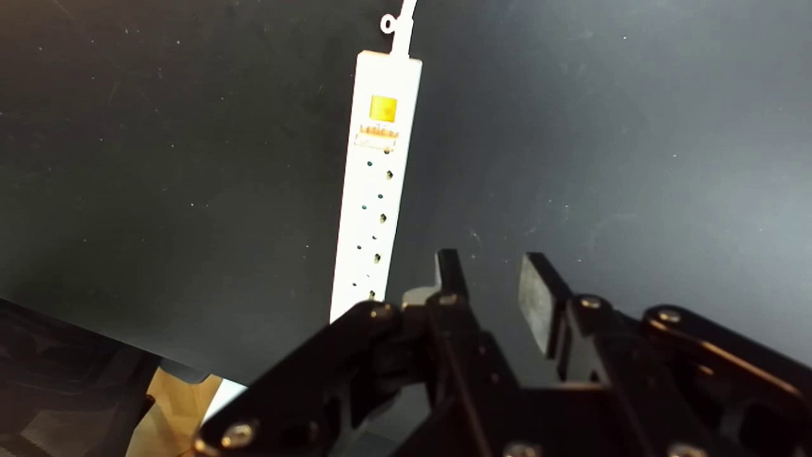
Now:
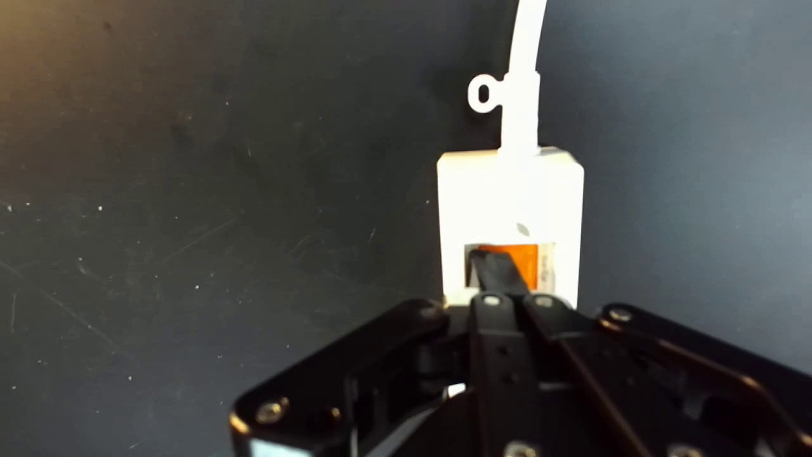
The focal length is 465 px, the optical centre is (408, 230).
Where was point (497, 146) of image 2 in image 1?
[389, 52]
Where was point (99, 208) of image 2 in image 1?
[177, 42]
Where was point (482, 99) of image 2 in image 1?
[386, 26]
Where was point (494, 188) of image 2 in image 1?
[377, 68]
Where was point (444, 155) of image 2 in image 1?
[362, 51]
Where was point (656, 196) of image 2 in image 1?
[460, 95]
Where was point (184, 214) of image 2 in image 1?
[223, 56]
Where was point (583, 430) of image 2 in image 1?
on the gripper
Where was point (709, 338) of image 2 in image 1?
on the gripper
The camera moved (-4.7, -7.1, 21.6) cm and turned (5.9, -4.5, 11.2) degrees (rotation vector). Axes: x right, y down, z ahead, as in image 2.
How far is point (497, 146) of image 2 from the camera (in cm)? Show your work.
Match in image 1: (389, 52)
Lens distortion: small
Corrected for the turn = (389, 52) rotated by (-5.9, 4.5, -11.2) degrees = (397, 108)
Parallax in x = 397 - 497 = -100 px
Pixels from centre = 397 - 408 = -11 px
Depth = (focal length · move right - pixels from centre · move ahead) / parallax = (465 · (-4.7) - (-11) · 21.6) / (-100) = (-2185.5 - (-237.6)) / (-100) = -1947.9 / (-100) = 19.5 cm
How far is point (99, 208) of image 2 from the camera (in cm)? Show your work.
Match in image 1: (177, 42)
Lens distortion: small
Corrected for the turn = (177, 42) rotated by (-5.9, 4.5, -11.2) degrees = (202, 142)
Parallax in x = 202 - 99 = 103 px
Pixels from centre = 202 - 408 = -206 px
Depth = (focal length · move right - pixels from centre · move ahead) / parallax = (465 · (-4.7) - (-206) · 21.6) / 103 = (-2185.5 - (-4449.6)) / 103 = 2264.1 / 103 = 22.0 cm
